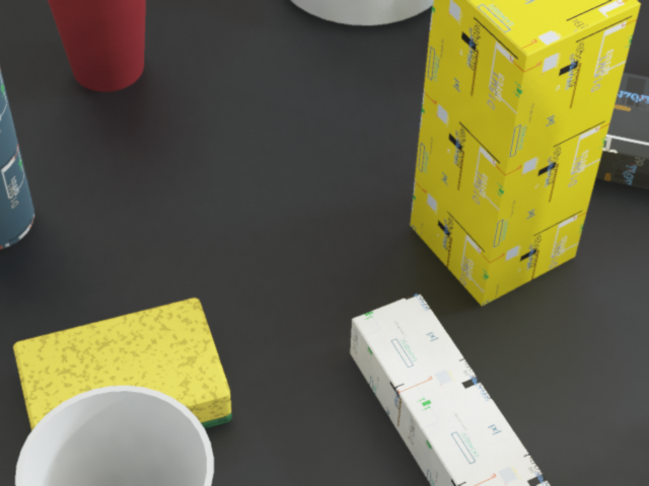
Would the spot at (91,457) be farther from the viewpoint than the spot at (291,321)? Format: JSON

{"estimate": false}

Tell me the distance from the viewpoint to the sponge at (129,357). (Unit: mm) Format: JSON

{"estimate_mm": 723}

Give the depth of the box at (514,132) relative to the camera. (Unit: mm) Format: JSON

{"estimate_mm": 671}

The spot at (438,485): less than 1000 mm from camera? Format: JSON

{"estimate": true}

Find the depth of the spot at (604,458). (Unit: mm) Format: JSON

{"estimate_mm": 722}

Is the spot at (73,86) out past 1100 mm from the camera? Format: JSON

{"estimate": false}

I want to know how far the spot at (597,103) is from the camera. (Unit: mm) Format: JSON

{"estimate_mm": 698}

